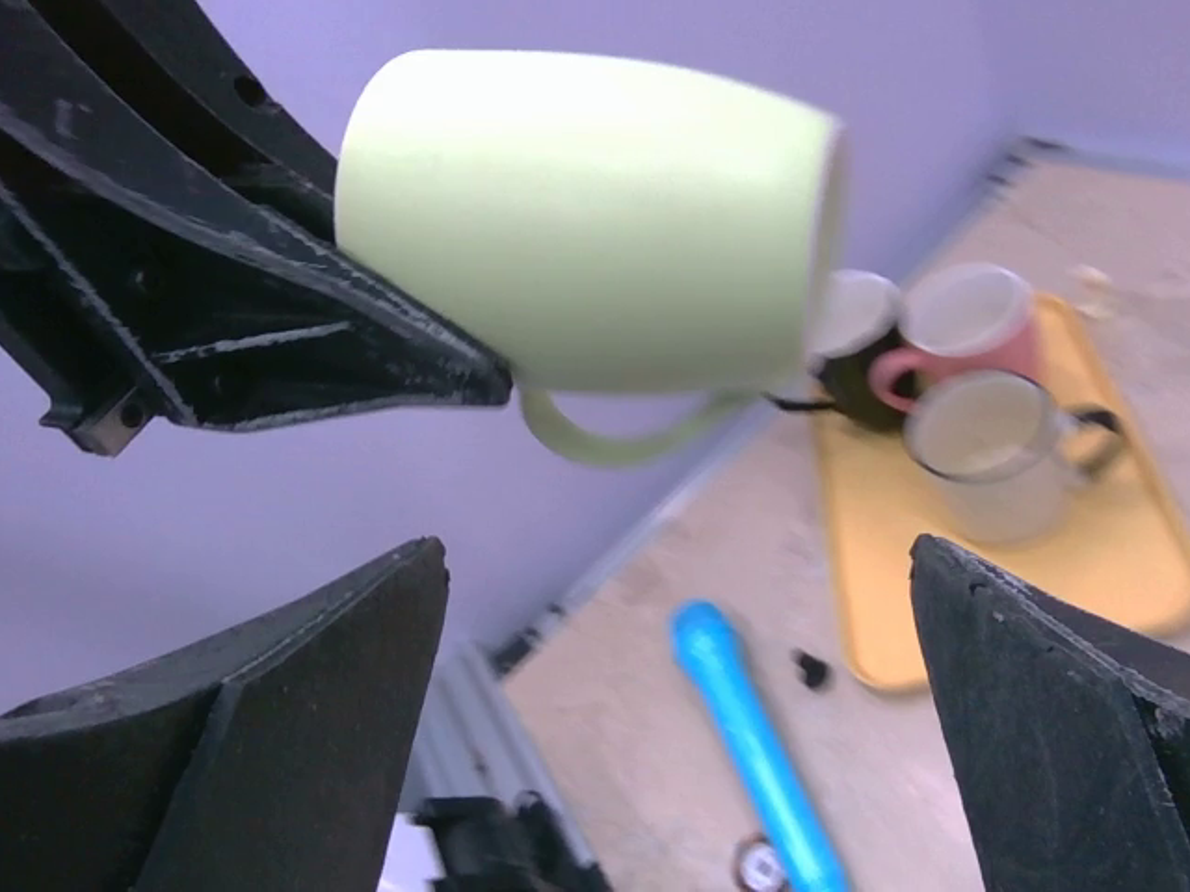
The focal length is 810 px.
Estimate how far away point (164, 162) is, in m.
0.152
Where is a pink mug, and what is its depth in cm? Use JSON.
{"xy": [967, 326], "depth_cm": 57.2}
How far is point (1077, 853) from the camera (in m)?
0.088
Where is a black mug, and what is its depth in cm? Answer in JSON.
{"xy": [852, 365], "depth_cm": 58.1}
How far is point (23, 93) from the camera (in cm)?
13.8
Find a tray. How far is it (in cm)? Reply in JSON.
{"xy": [1161, 558], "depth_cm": 48.4}
